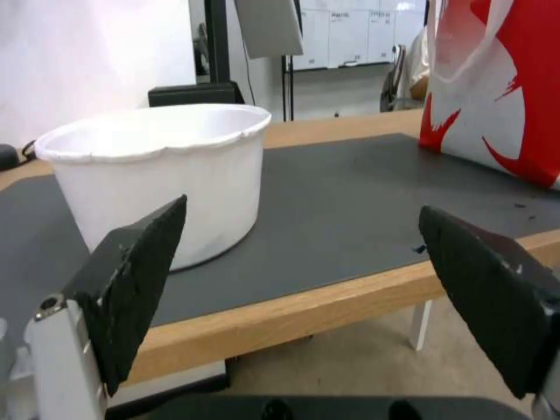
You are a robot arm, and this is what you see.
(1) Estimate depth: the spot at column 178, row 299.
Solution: 246 millimeters
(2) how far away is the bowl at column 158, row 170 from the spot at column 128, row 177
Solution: 23 millimeters
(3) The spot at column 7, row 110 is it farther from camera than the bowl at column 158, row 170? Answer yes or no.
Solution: yes
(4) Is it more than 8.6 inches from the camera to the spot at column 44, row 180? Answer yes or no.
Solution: yes
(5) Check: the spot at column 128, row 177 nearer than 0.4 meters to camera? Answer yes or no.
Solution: yes
